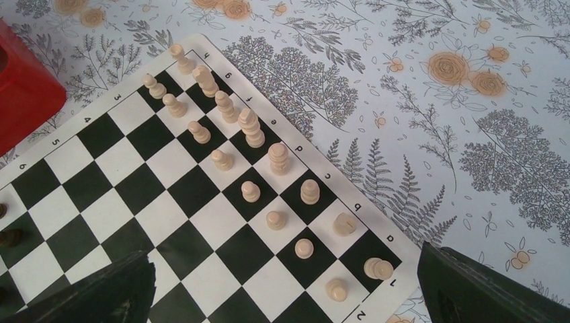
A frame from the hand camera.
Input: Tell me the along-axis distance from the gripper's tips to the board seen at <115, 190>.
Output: 158 millimeters along the approach axis.
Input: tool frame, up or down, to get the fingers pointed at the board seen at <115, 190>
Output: Move down.
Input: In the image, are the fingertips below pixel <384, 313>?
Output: No.
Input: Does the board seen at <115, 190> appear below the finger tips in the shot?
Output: No.
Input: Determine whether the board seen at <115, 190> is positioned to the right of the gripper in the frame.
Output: No
